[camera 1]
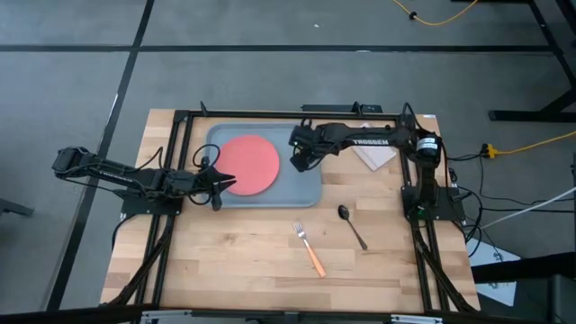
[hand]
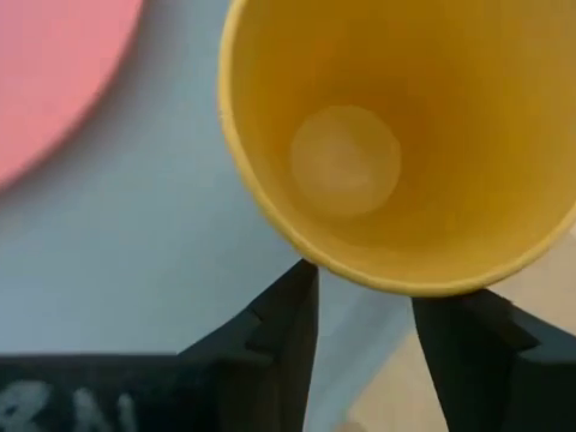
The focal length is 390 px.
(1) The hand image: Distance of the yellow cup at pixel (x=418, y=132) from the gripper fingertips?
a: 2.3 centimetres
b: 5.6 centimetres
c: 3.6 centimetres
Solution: b: 5.6 centimetres
